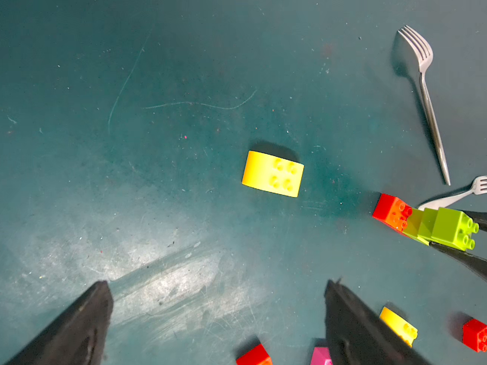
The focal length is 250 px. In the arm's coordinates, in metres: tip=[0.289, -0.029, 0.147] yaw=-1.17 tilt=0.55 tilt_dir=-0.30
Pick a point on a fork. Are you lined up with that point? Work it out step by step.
Fork: pixel (428, 107)
Going straight down, the gripper lands at: (162, 208)
Offset right in the picture: about 0.348 m
Offset up in the picture: about 0.097 m
Picture right, in the arm's axes = (cos(yaw), sin(yaw)) = (cos(-1.17), sin(-1.17)) = (0.390, -0.921)
Picture up, in the arm's axes = (-sin(yaw), cos(yaw)) = (0.921, 0.390)
Move = offset right * picture right + offset up * picture up = 0.348 * (0.390, -0.921) + 0.097 * (0.921, 0.390) = (0.225, -0.283) m
New position = tip + move = (0.289, -0.029) + (0.225, -0.283) = (0.514, -0.312) m
Length of the move = sqrt(0.225^2 + (-0.283)^2) = 0.362 m
Lined up (within 0.02 m)? 0.362 >= 0.02, so no
